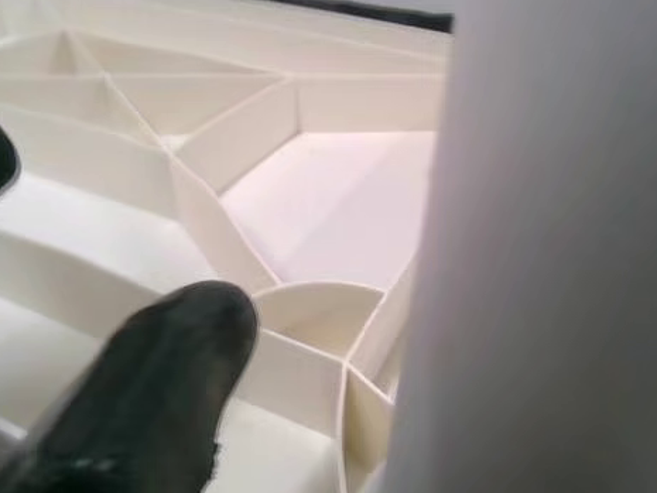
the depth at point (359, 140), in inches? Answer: About 10.1 inches.
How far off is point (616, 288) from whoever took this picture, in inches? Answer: About 2.0 inches.
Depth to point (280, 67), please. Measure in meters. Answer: About 0.304 meters.
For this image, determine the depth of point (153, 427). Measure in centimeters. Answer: About 6.3 centimeters.
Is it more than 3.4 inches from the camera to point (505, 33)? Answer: Nope.
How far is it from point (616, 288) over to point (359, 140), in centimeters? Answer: About 21.3 centimeters.
